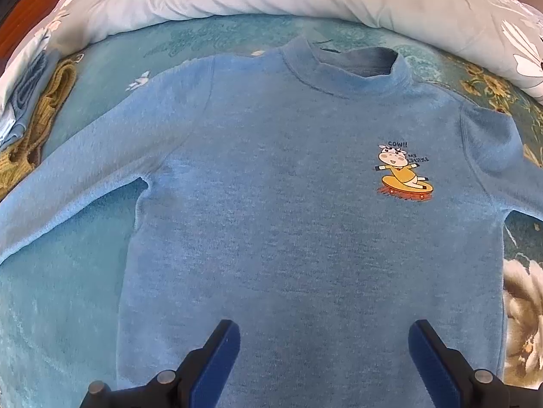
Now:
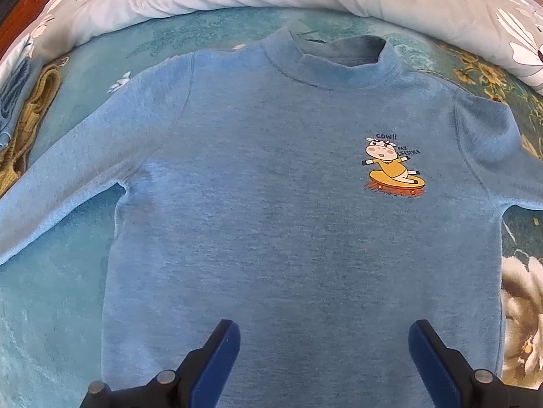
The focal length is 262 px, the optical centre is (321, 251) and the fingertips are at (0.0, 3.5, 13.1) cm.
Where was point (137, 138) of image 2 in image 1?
[158, 135]
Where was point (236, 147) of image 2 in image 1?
[256, 147]
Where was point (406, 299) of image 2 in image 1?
[415, 295]
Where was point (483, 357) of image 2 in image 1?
[487, 351]
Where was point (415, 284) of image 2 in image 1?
[423, 282]
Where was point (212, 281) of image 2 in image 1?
[232, 274]
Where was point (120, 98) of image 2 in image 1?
[140, 95]
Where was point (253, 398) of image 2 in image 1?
[268, 388]
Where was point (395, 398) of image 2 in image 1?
[404, 389]
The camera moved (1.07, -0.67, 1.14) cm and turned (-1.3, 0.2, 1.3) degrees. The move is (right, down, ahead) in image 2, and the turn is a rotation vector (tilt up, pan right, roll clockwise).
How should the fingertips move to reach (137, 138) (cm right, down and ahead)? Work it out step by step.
Same point in image 1: (158, 135)
Lens distortion: too large to triangulate
Depth by eye ≈ 17.1 cm
Right of the camera ≈ -16.0 cm
Down from the camera ≈ -9.8 cm
From the fingertips = (right, down, depth) - fingertips = (-16.0, -9.8, 17.1) - (0.0, 3.5, 13.1) = (-16.0, -13.3, 4.0) cm
Between the fingers? no
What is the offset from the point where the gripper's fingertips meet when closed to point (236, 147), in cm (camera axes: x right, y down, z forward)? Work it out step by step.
Same point in image 1: (256, 147)
Lens distortion: too large to triangulate
Depth by eye ≈ 18.1 cm
Right of the camera ≈ -6.4 cm
Down from the camera ≈ -7.9 cm
From the fingertips = (right, down, depth) - fingertips = (-6.4, -7.9, 18.1) - (0.0, 3.5, 13.1) = (-6.4, -11.4, 5.0) cm
Between the fingers? no
